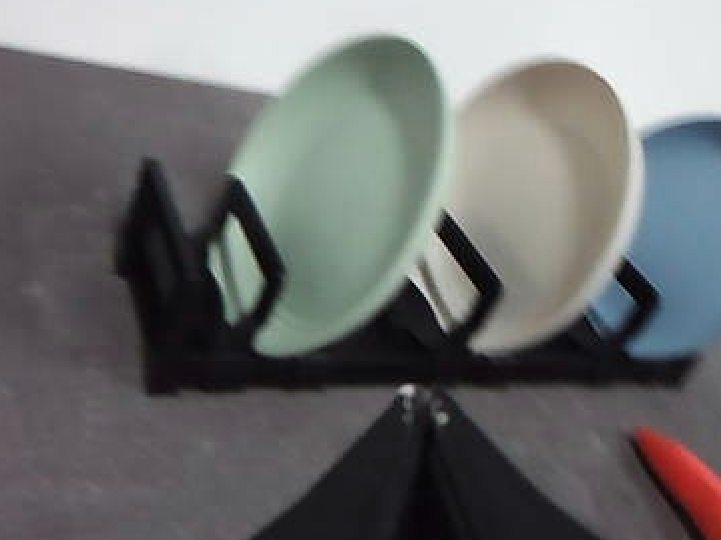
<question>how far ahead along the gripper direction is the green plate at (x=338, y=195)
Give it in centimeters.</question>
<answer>40.7 cm</answer>
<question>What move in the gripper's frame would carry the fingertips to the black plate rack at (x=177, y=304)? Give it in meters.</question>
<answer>0.122 m to the left, 0.121 m down, 0.300 m forward</answer>
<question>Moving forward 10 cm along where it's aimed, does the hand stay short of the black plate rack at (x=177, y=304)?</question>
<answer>yes</answer>
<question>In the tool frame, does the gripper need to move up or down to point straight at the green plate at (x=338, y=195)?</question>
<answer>down</answer>
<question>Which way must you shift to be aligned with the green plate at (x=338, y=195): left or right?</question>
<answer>left</answer>
